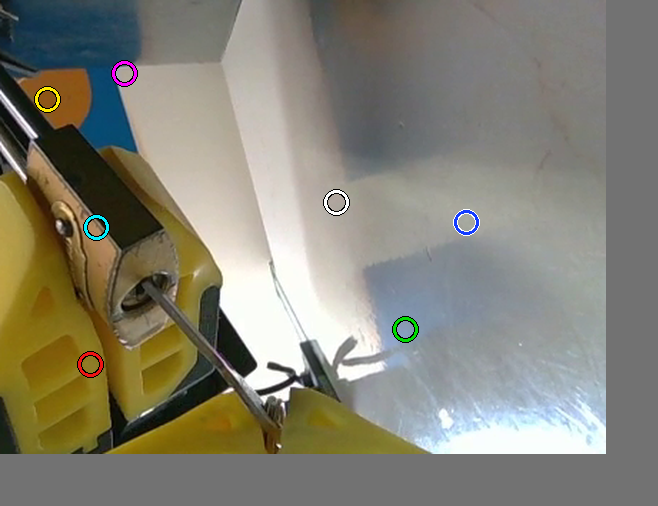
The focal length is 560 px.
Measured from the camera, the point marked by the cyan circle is 8 cm away.
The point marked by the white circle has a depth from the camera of 25 cm.
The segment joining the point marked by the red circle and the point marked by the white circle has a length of 16 cm.
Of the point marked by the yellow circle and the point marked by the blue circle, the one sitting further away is the point marked by the yellow circle.
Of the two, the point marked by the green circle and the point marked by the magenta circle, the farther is the point marked by the magenta circle.
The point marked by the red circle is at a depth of 10 cm.
